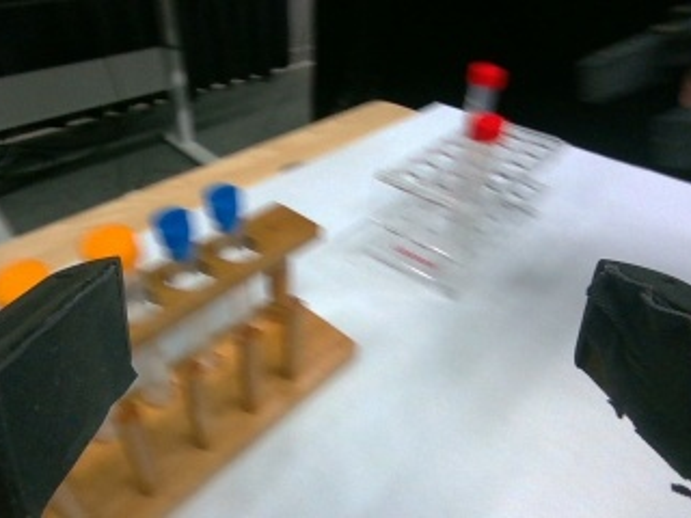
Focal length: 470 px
Q: Camera-to-wooden rack seen at (219, 357) range? Use a full sentence.
A: The camera depth at the wooden rack seen at (219, 357) is 27.0 centimetres.
Q: Which of these is closer to the viewer: pixel (201, 52) or pixel (495, 309)? Use a full sentence.
A: Out of pixel (201, 52) and pixel (495, 309), closest to the camera is pixel (495, 309).
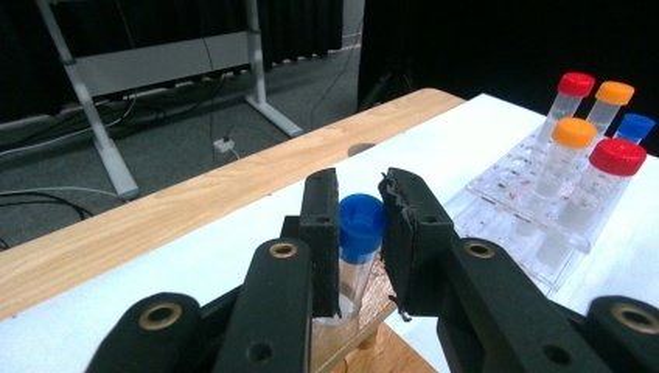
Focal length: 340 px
Q: Camera-to-pixel (137, 252) range? Use a full sentence.
A: The camera depth at pixel (137, 252) is 29.1 centimetres.
Q: Which of these is closer to the viewer: pixel (338, 86) or the blue-capped tube seen at (359, 241)? Use a full sentence.
A: Out of pixel (338, 86) and the blue-capped tube seen at (359, 241), closest to the camera is the blue-capped tube seen at (359, 241).
